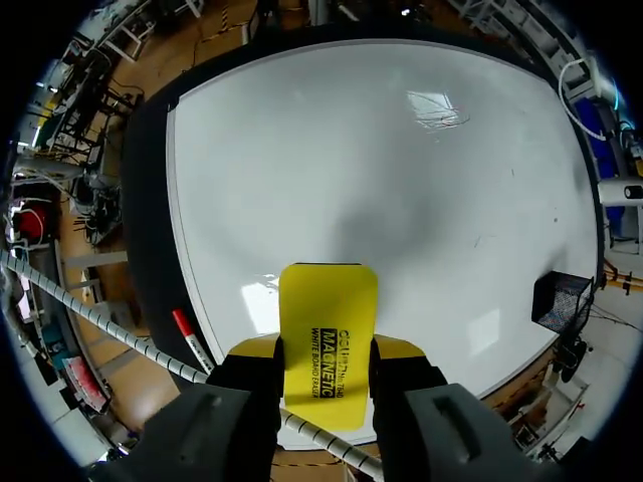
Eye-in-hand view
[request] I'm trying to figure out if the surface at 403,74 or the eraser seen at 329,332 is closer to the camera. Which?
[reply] the eraser seen at 329,332
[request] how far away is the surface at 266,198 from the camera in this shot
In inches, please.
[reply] approximately 8.1 inches
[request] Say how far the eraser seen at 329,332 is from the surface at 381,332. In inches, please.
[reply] approximately 5.6 inches
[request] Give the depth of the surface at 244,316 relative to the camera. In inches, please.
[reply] approximately 8.4 inches
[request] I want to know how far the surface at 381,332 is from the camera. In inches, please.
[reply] approximately 8.3 inches
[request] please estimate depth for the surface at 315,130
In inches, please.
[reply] approximately 7.9 inches
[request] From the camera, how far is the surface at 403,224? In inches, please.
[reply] approximately 8.0 inches
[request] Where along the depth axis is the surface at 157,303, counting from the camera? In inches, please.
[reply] approximately 8.8 inches
